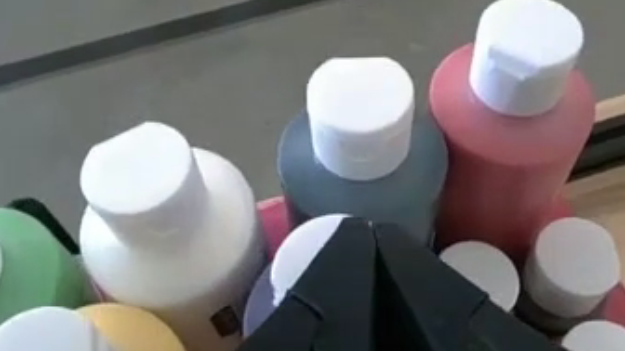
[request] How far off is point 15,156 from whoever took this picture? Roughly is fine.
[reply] 56 inches
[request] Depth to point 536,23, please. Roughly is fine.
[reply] 6 inches
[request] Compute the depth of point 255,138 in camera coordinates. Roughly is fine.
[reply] 55 inches
